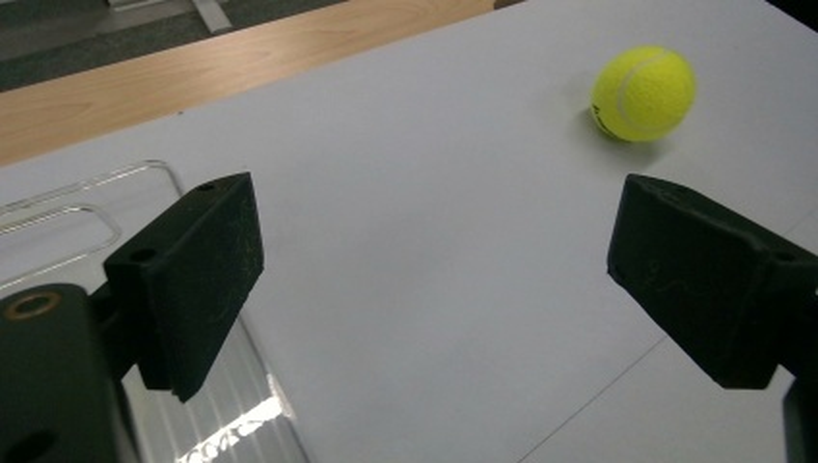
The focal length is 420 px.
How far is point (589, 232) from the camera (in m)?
0.27
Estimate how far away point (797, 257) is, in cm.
6.3
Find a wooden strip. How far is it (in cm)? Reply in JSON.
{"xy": [60, 110], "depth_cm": 31.2}
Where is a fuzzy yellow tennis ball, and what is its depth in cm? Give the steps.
Pixel: (643, 95)
Endpoints: (643, 47), (643, 139)
Span in pixels = 139 - 47 = 92 px
Real span ≈ 6.3 cm
Distance from the camera = focal length · real span / span in pixels = 420 · 6.3 / 92 = 28.8 cm
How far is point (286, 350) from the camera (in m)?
0.21
